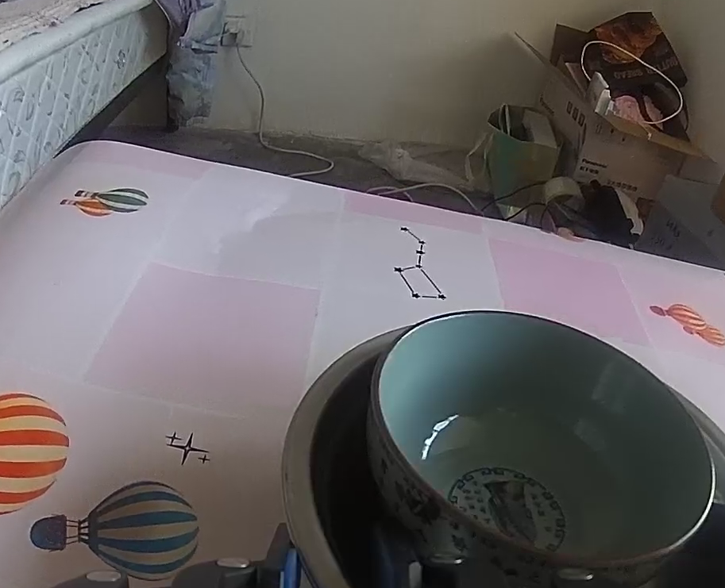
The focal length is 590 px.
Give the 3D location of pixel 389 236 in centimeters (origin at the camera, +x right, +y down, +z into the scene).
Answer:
(1.8, -3.8, 39.2)

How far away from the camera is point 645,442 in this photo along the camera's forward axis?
0.617 ft

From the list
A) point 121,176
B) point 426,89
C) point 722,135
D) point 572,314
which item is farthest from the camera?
point 426,89

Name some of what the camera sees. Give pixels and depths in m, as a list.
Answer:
- pale teal bowl [540, 442]: 0.204 m
- pink checked cloth [203, 324]: 0.291 m

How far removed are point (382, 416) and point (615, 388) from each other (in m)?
0.099

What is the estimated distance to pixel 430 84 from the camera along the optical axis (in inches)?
64.48

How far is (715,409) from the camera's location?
30.3 centimetres

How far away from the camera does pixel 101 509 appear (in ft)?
0.646

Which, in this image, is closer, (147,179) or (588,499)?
(588,499)

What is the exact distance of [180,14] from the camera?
1185mm

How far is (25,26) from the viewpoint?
0.706 meters

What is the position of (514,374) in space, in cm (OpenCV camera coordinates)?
(5.6, 2.8, 20.9)

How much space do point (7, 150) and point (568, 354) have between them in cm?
81.8

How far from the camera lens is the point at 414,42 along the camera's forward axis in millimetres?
1575

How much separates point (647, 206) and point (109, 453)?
145.1 cm

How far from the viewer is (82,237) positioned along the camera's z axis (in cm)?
32.9

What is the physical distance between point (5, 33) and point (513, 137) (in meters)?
1.135

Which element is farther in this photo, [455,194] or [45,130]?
[455,194]
